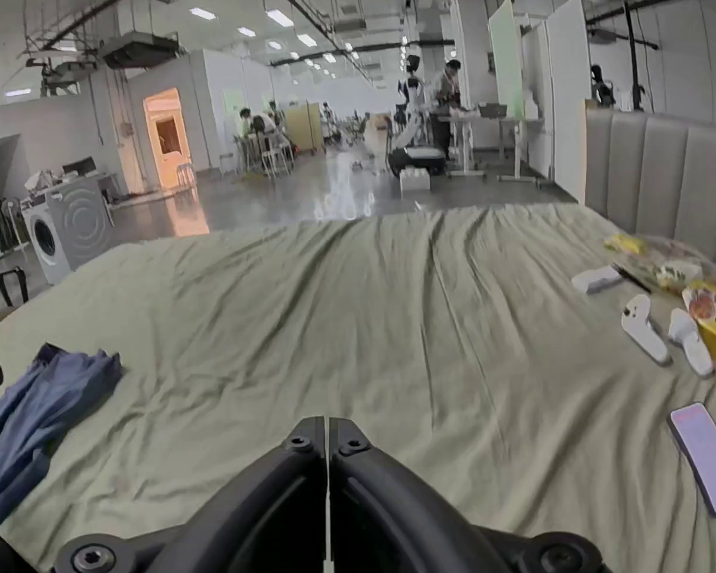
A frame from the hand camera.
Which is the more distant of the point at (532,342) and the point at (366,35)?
point at (366,35)
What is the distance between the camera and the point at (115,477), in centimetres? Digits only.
29.7
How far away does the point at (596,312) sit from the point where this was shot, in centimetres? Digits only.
50.4
